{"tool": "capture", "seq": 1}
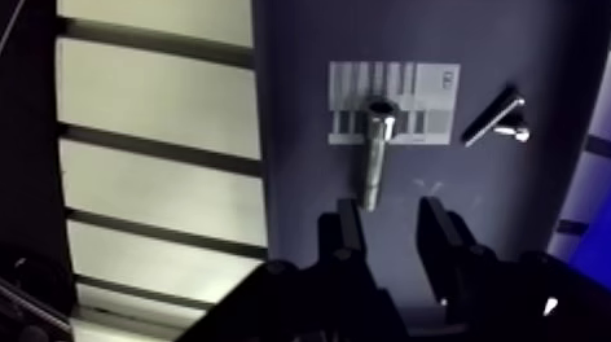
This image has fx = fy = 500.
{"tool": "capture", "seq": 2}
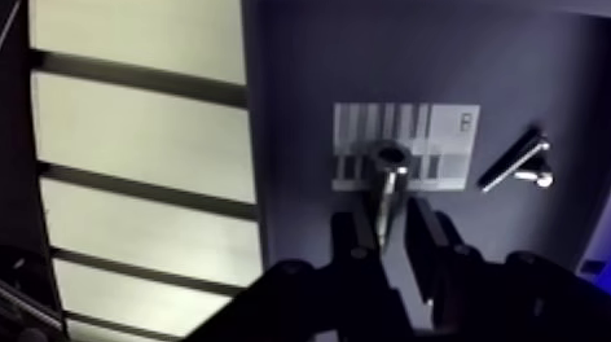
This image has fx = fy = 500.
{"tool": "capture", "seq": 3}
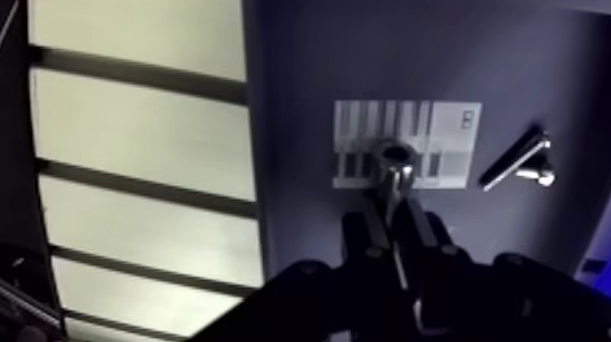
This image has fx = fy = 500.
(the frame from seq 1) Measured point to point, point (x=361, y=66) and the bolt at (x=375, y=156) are thirty-five millimetres apart.
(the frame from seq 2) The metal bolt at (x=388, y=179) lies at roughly one hundred sixty-one millimetres from the camera.
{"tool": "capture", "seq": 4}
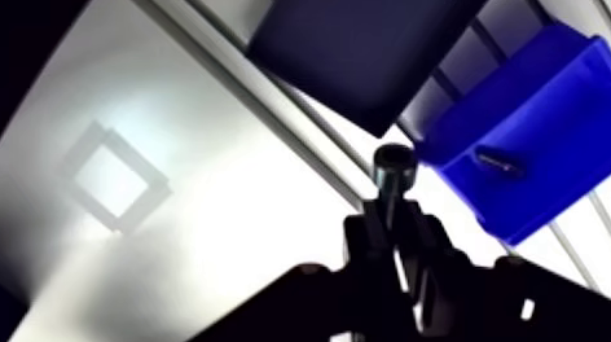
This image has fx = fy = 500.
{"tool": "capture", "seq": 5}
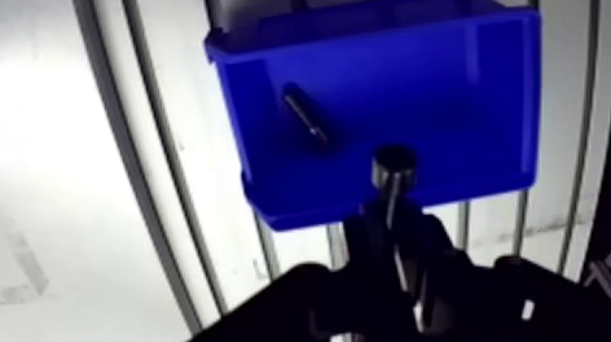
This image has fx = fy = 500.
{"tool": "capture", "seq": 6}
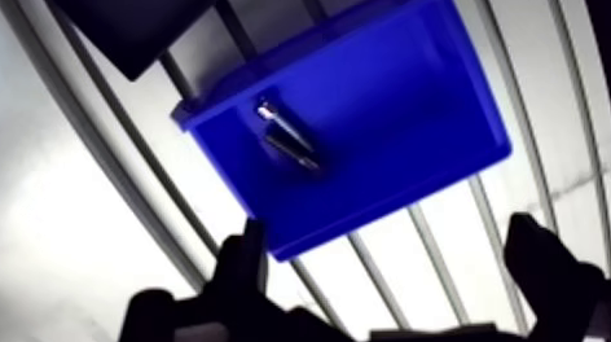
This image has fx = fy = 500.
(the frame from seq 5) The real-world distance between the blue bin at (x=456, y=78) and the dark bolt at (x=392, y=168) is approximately one hundred seventy-three millimetres.
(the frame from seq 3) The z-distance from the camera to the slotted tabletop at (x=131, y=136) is one hundred seventy-seven millimetres.
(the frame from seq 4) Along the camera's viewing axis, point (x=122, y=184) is four hundred forty-one millimetres out.
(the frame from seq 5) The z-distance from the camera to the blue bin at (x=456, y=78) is three hundred six millimetres.
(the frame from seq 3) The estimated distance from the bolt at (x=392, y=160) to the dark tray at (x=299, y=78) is forty-one millimetres.
